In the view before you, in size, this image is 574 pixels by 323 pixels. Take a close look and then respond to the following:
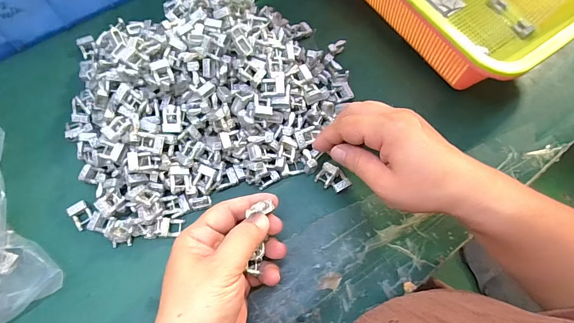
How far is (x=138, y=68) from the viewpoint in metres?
0.30

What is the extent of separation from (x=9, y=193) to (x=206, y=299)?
239 mm

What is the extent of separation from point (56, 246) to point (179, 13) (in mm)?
265

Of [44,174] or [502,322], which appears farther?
[44,174]

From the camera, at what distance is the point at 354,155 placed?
0.849 ft

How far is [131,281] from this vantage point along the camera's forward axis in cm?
28.0

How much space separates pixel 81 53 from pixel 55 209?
0.17 metres

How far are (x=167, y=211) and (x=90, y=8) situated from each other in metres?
0.26

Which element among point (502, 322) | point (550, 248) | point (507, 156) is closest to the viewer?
point (502, 322)

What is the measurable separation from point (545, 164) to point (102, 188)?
423 mm

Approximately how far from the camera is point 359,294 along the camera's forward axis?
0.28m

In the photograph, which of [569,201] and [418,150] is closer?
[418,150]

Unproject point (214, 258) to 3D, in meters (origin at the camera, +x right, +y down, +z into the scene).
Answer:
(-0.047, 0.063, 0.215)

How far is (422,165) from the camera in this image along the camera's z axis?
0.22 m

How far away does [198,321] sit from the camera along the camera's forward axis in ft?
0.66

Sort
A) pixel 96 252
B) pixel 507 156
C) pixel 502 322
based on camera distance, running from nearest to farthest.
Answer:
pixel 502 322, pixel 96 252, pixel 507 156

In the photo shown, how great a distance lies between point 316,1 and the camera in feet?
1.35

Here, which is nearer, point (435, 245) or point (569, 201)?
point (435, 245)

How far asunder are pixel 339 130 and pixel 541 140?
24.0 centimetres

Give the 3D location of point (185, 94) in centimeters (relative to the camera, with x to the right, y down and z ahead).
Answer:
(-9.4, -6.2, 30.8)

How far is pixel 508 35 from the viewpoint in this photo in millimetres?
379

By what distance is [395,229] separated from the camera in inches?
11.99

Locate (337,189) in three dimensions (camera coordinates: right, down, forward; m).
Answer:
(0.047, 0.026, 0.308)
